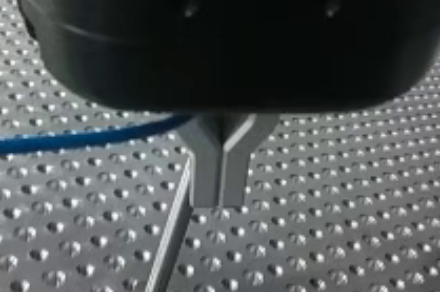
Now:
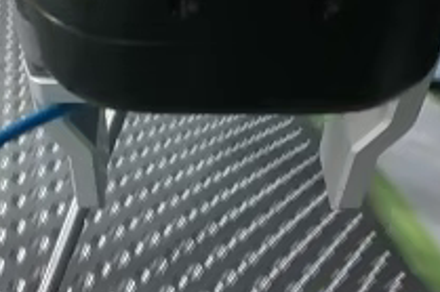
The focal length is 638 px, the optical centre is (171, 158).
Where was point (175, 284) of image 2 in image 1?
out of view
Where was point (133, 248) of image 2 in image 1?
[272, 269]
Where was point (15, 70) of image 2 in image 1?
hidden
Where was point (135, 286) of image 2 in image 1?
out of view
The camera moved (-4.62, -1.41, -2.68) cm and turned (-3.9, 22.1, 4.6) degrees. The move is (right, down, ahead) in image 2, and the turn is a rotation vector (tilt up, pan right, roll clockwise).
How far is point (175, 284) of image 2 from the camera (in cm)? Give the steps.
In image 1: out of view, so can't triangulate
Estimated depth: about 30.8 cm
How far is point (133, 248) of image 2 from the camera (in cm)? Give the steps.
In image 1: (272, 269)
Lens distortion: small
With the camera's turn undone = (272, 269) rotated by (3.9, -22.1, -4.6) degrees = (30, 227)
Disparity in x = 30 - 133 = -103 px
Pixels from centre = 30 - 171 = -141 px
Depth = (focal length * move right - pixels from centre * move ahead) / disparity = (638 * (-4.62) - (-141) * (-2.68)) / (-103) = (-2947.56 - 377.88) / (-103) = -3325.44 / (-103) = 32.3 cm
